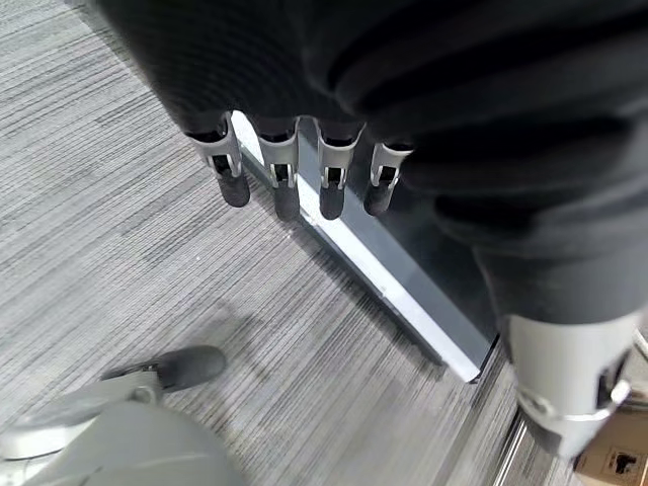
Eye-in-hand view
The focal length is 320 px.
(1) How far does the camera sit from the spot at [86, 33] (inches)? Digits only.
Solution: 21.9
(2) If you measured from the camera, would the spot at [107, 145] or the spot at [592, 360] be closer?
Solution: spot at [592, 360]
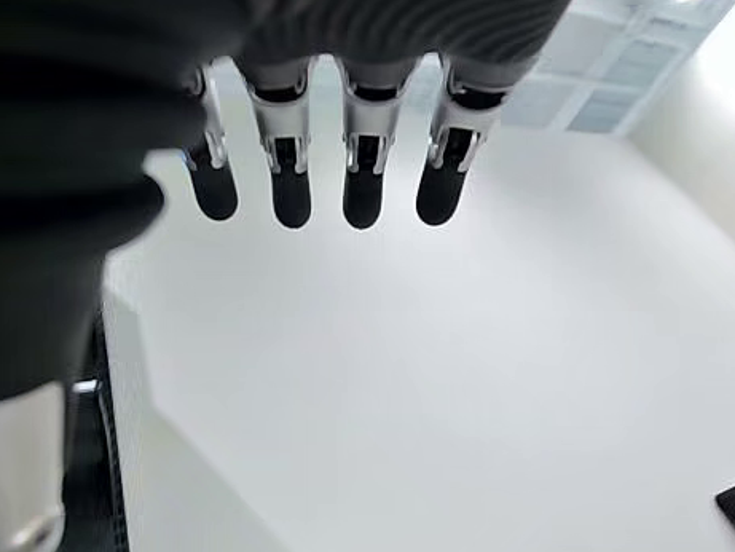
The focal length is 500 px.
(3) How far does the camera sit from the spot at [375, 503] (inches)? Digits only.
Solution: 28.3
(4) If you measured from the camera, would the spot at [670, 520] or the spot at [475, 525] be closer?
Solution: spot at [475, 525]
